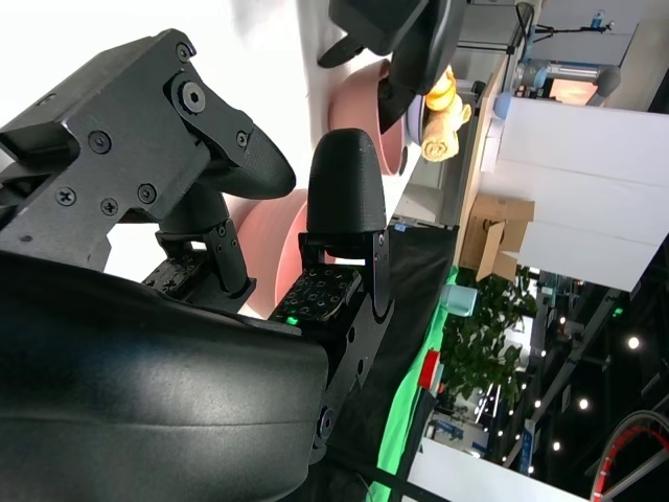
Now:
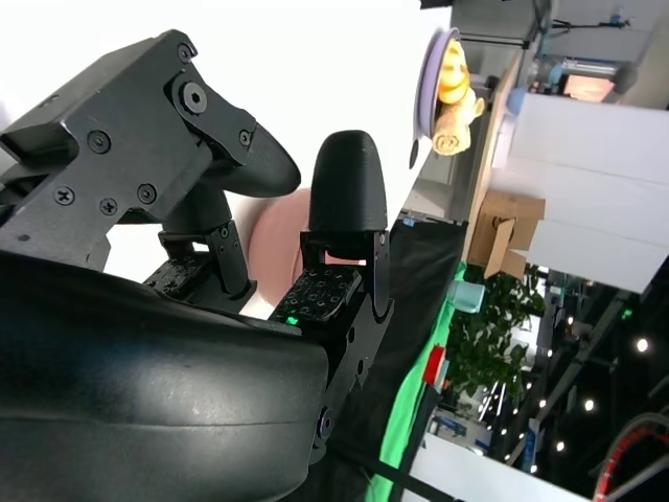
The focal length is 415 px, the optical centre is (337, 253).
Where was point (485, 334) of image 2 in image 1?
[479, 336]
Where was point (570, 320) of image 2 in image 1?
[562, 320]
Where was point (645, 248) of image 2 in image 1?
[633, 247]
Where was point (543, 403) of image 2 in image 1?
[538, 403]
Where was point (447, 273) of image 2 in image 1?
[440, 277]
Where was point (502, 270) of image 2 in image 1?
[494, 272]
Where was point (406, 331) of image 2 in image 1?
[400, 336]
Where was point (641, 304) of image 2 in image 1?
[631, 302]
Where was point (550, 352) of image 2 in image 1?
[543, 353]
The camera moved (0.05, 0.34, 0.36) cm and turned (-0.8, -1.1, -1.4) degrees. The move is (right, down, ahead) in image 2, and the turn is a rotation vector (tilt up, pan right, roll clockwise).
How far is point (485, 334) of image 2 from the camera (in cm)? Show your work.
In image 1: (479, 336)
Lens distortion: small
Corrected for the turn = (479, 336) rotated by (0.8, 1.1, 1.4) degrees = (486, 334)
Disparity in x = 486 - 485 = 1 px, too small to triangulate
Depth ≈ 394.8 cm
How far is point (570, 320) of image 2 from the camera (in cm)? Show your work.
In image 1: (562, 320)
Lens distortion: small
Corrected for the turn = (562, 320) rotated by (0.8, 1.1, 1.4) degrees = (570, 320)
Disparity in x = 570 - 570 = 0 px, too small to triangulate
Depth ≈ 497.7 cm
